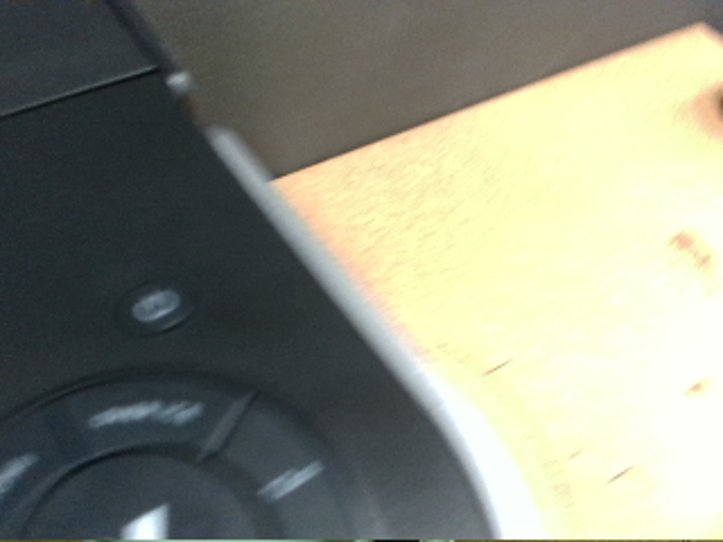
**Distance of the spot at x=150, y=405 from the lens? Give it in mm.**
117 millimetres

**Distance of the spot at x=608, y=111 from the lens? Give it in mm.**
645 millimetres

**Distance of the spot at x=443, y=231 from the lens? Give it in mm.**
542 millimetres

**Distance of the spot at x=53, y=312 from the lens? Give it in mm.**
127 millimetres

